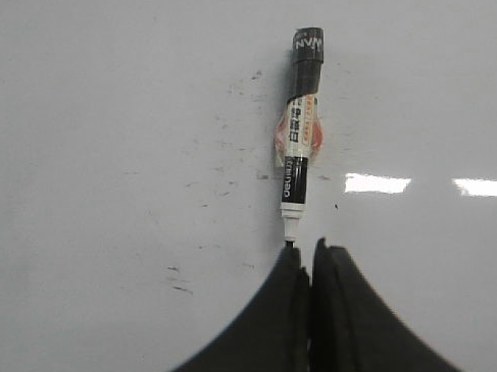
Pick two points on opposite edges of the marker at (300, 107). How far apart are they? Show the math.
True size ~ 12.2 cm
Edge pixels: (298, 222), (303, 29)
Size in the image = sqrt((303 - 298)**2 + (222 - 29)**2) = 193 px
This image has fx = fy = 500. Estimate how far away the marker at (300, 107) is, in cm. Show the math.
Distance from the camera = focal length * true size / size in the image = 500 * 12.2 / 193 = 31.6 cm
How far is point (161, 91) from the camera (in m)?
0.332
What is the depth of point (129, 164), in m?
0.327
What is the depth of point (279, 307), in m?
0.088
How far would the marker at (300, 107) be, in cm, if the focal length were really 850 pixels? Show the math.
Distance from the camera = focal length * true size / size in the image = 850 * 12.2 / 193 = 53.7 cm
